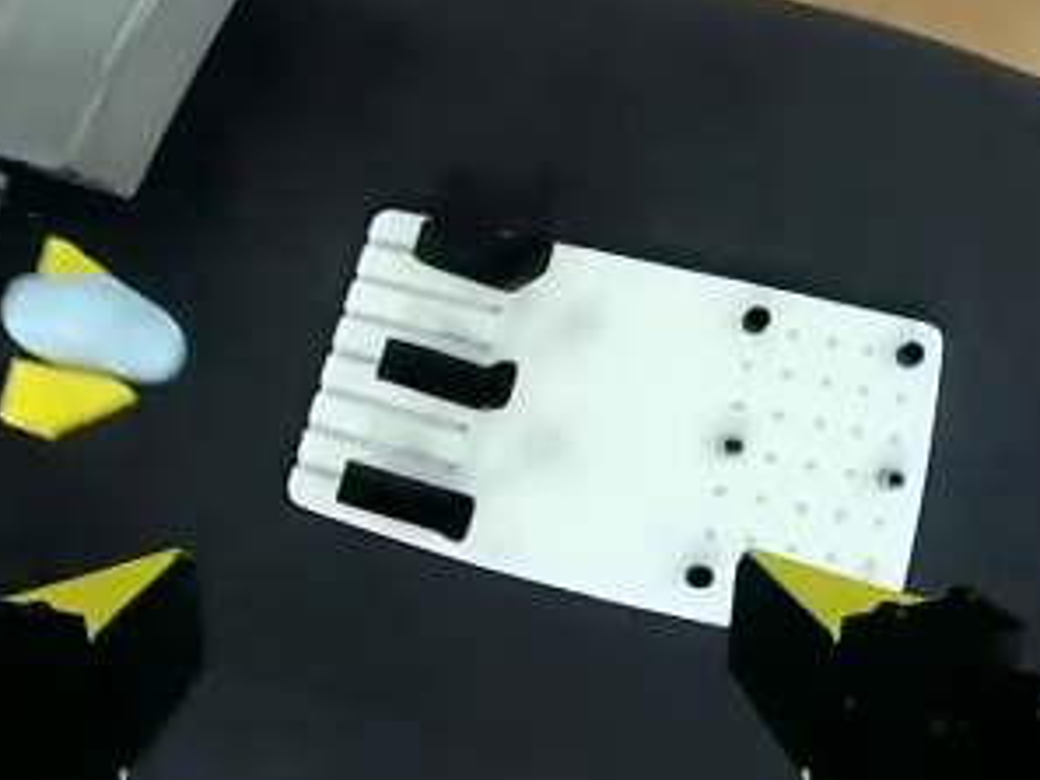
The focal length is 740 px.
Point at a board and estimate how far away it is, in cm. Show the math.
Location: (642, 403)
Edge pixels: (582, 593), (658, 262)
Span in the image = sqrt((658 - 582)^2 + (593 - 262)^2) = 340 px
True span: about 15.9 cm
Distance from the camera = focal length * true span / span in the image = 740 * 15.9 / 340 = 34.6 cm
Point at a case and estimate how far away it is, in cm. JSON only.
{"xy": [96, 334], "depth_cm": 19.4}
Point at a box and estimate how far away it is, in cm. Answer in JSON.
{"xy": [57, 15], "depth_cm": 51.2}
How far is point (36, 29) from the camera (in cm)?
51.4
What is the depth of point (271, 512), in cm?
35.4
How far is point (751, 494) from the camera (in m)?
0.312
